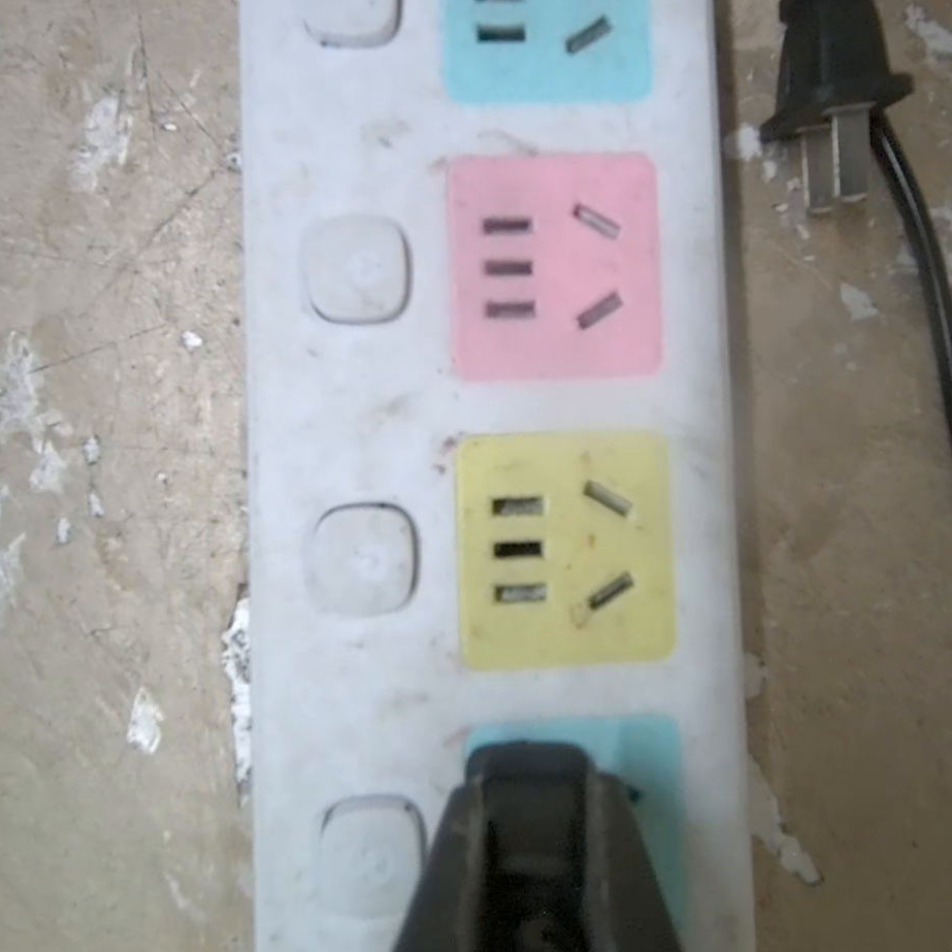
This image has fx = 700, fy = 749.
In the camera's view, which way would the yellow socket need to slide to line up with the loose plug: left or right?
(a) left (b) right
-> b
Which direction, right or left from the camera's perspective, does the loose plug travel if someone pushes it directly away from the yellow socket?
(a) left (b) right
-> b
